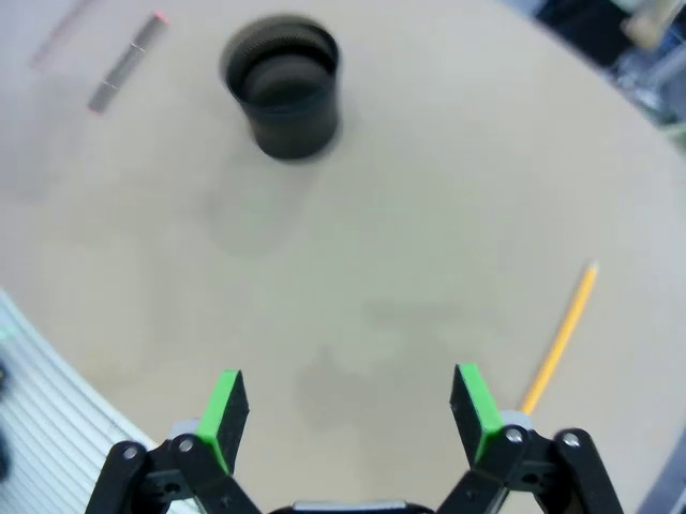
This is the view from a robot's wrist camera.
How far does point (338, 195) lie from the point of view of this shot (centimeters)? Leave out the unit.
33.4

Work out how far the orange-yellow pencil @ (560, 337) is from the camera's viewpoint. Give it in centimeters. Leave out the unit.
32.2

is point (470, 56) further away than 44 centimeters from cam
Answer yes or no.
no

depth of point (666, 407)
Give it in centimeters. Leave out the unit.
31.7

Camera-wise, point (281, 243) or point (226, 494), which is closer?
point (226, 494)

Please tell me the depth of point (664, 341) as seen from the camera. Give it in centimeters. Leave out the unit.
32.4

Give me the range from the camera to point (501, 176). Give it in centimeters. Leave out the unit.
33.7

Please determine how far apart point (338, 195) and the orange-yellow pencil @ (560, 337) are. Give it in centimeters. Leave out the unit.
24.4

